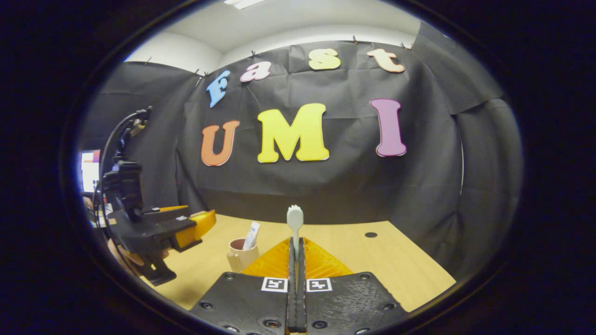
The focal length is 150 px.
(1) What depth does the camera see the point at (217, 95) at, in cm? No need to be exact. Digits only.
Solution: 89
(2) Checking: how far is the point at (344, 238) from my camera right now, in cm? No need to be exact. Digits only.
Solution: 53
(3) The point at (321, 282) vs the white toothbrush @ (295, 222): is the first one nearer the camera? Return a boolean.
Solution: true
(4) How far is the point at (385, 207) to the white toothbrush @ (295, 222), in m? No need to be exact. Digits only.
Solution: 0.65
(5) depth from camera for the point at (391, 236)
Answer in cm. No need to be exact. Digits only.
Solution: 47
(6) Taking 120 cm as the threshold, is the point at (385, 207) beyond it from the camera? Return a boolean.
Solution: false
